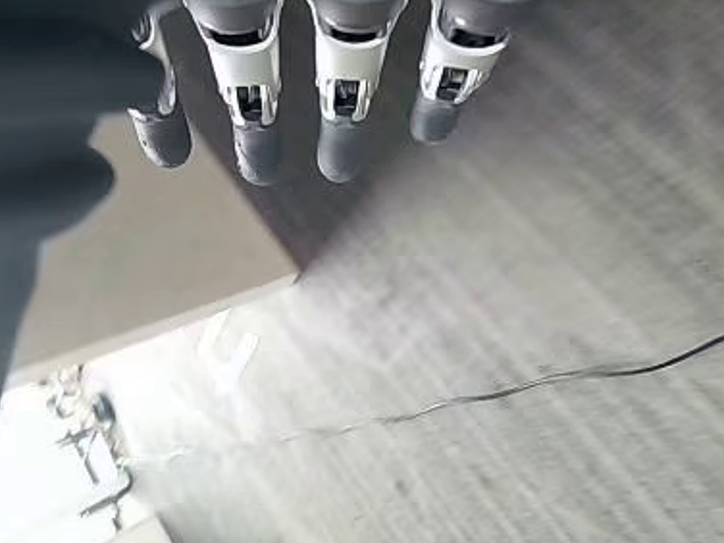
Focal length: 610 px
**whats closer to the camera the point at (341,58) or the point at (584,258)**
the point at (341,58)

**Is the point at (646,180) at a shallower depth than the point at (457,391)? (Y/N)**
Y

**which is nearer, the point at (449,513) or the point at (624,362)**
the point at (624,362)

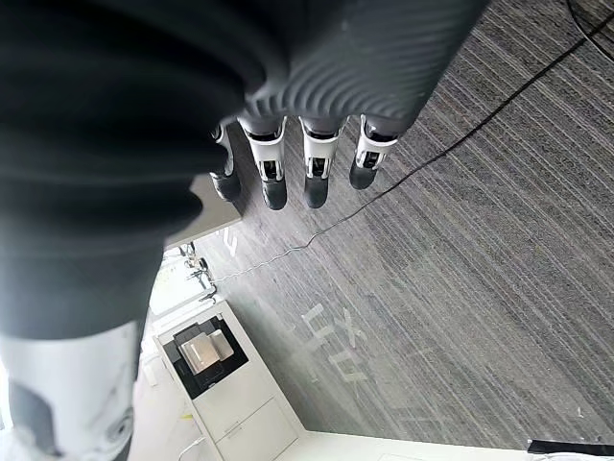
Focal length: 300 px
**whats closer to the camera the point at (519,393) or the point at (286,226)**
the point at (519,393)

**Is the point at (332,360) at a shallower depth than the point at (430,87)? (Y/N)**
N

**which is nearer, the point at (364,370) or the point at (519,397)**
the point at (519,397)

